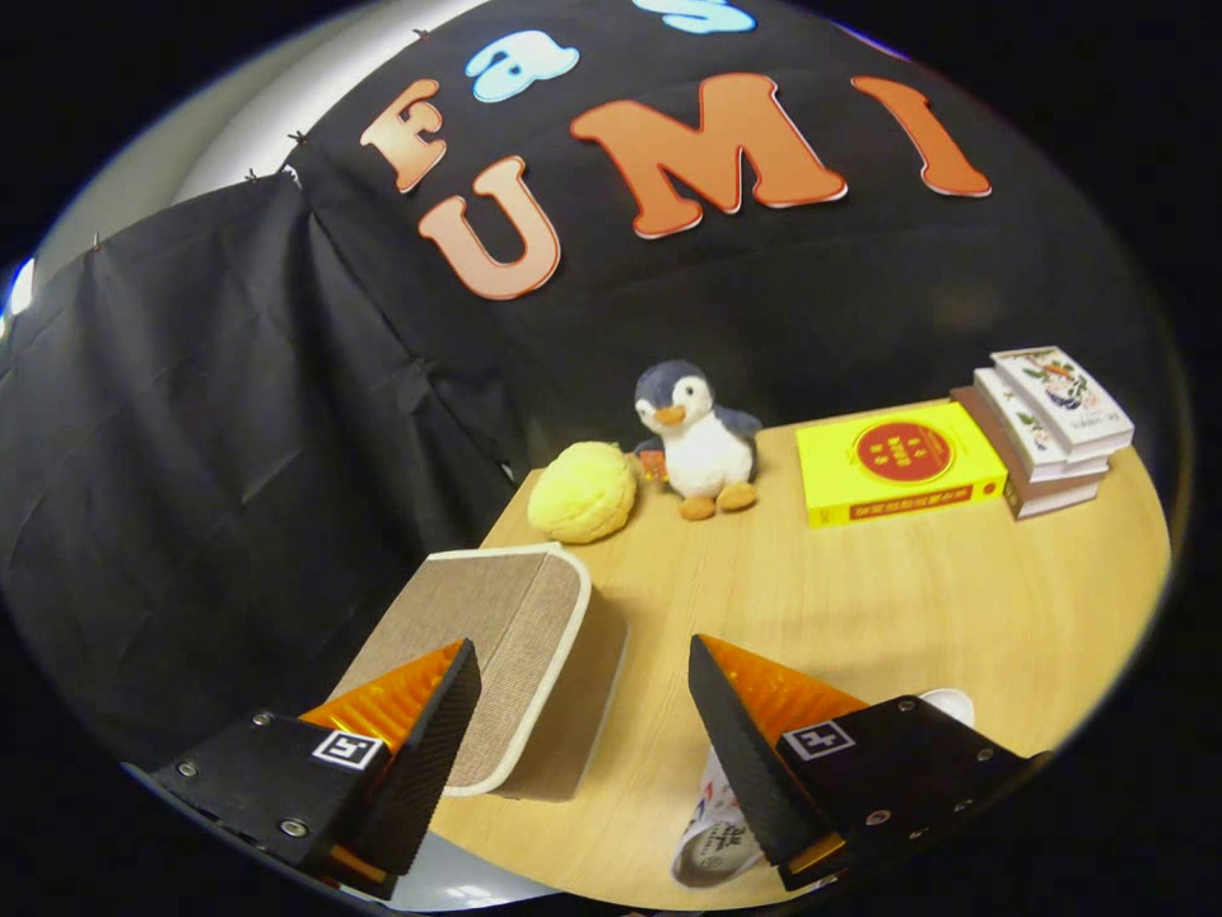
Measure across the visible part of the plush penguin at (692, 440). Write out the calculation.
Physical span ≈ 15.2 cm
Edge pixels: (646, 440), (754, 440)
Apparent span = 754 - 646 = 108 px
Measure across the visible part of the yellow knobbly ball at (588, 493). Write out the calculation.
Physical span ≈ 13.8 cm
Edge pixels: (541, 475), (630, 510)
Apparent span = sqrt((630 - 541)^2 + (510 - 475)^2) = 96 px
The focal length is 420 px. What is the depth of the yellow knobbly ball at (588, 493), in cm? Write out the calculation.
Distance from the camera = focal length * physical span / apparent span = 420 * 13.8 / 96 = 60.4 cm
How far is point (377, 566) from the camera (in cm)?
94.1
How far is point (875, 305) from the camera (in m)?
0.49
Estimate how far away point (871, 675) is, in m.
0.26
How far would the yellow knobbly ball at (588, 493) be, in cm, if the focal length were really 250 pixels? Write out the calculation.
Distance from the camera = focal length * physical span / apparent span = 250 * 13.8 / 96 = 35.9 cm
